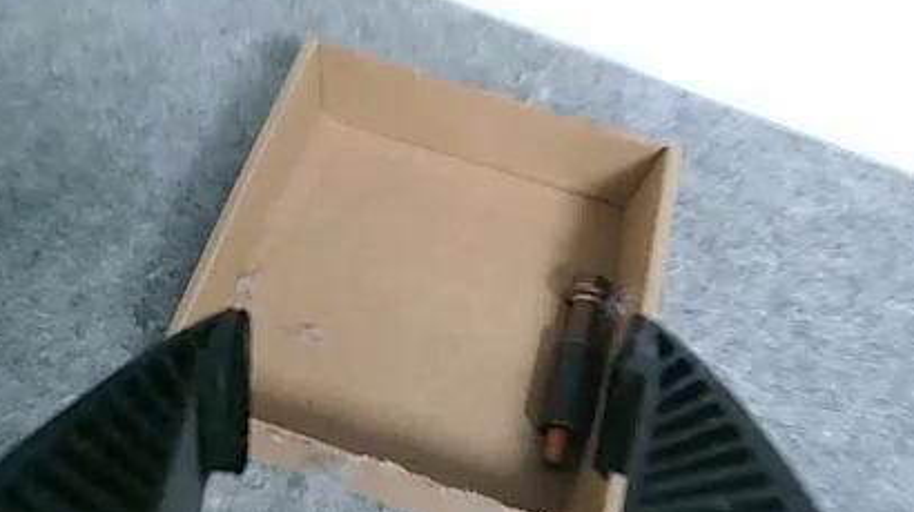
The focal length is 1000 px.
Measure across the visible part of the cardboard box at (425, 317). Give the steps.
True size ≈ 15.5 cm
Edge pixels: (371, 496), (494, 93)
Size in the image = sqrt((494 - 371)^2 + (496 - 93)^2) = 421 px
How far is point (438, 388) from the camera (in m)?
0.37
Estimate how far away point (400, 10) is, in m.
0.47
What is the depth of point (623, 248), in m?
0.40
